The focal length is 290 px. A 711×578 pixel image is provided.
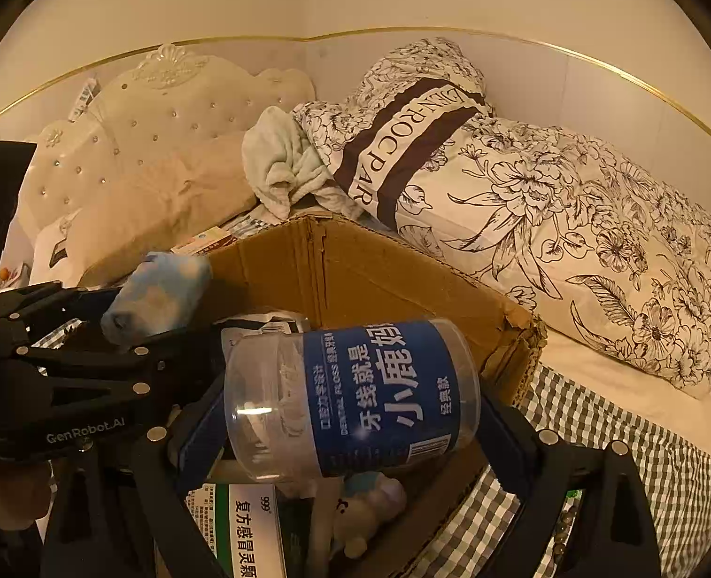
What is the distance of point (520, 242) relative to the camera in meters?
0.334

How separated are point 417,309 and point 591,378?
11.54 inches

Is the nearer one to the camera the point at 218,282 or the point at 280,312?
the point at 218,282

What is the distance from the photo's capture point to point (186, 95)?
2.841ft

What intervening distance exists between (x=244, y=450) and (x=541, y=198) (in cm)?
42.9

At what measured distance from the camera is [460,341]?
99 mm

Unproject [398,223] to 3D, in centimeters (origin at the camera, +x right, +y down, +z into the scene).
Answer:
(6.5, -9.9, 43.2)

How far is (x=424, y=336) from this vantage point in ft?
0.331

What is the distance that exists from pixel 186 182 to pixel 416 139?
454mm

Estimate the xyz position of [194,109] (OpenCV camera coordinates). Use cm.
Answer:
(-68.4, -77.1, 92.1)

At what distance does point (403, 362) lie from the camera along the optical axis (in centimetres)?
9.2

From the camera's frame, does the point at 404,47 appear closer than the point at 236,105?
Yes

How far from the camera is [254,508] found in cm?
11.4

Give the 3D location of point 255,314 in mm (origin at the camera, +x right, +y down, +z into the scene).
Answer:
(-89, 23, 247)

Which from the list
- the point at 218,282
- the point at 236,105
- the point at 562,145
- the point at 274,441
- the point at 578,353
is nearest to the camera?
the point at 274,441

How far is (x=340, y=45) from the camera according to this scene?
1100 millimetres

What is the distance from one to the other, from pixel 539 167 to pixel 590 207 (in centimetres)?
10.0

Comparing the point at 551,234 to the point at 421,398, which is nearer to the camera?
the point at 421,398

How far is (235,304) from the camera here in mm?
245

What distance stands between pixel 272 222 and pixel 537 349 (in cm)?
54.3

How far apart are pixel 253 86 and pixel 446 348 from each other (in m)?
1.494

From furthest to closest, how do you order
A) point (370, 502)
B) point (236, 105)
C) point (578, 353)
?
point (236, 105)
point (578, 353)
point (370, 502)

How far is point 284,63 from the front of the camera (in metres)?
1.188
